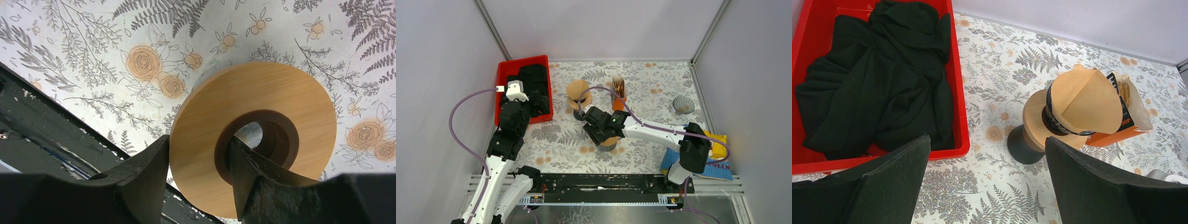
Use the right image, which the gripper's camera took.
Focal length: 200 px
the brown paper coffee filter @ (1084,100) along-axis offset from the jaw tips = 13.7 centimeters
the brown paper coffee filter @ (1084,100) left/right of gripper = Right
